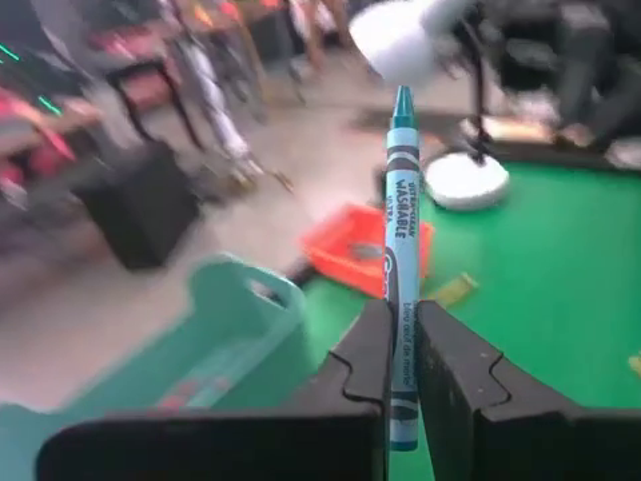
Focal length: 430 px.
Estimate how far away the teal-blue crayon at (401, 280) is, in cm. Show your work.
Actual size ≈ 9.4 cm
Edges: (400, 450), (404, 86)
Size in the image = √((404 - 400)² + (450 - 86)²) = 364 px
Depth = focal length · actual size / size in the image = 430 · 9.4 / 364 = 11.1 cm
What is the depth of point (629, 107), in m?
0.226
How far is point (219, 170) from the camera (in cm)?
337.1
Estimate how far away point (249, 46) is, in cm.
412.3
